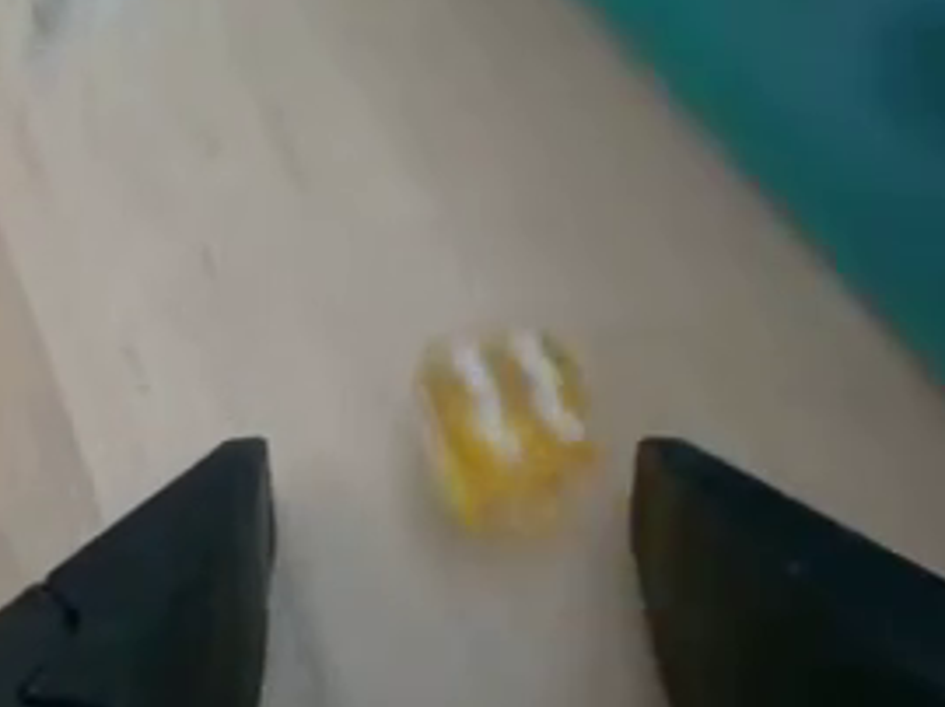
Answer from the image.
What's the depth to the small die? Round it. Answer: 12 centimeters
